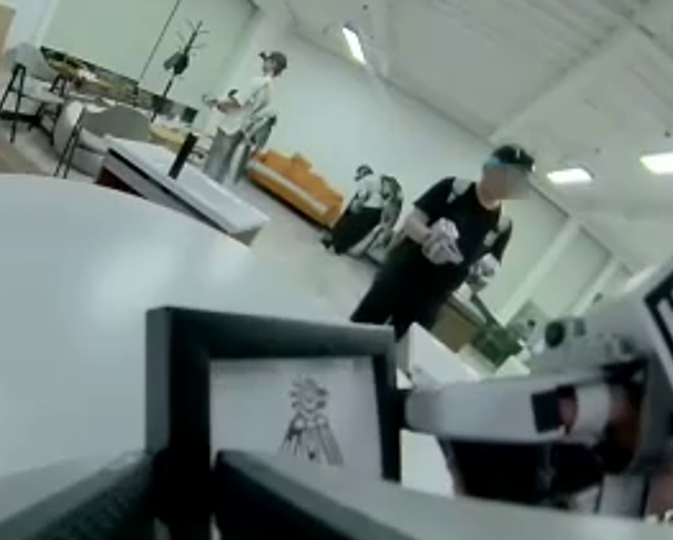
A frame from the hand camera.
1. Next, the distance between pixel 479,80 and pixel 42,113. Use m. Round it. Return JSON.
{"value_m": 4.99}
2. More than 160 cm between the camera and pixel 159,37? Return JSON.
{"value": true}
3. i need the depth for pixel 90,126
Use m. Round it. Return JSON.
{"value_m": 1.97}
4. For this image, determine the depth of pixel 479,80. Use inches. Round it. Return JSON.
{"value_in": 185}
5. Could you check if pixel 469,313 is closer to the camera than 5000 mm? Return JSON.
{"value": true}
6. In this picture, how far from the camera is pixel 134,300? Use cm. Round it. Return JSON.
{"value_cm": 26}
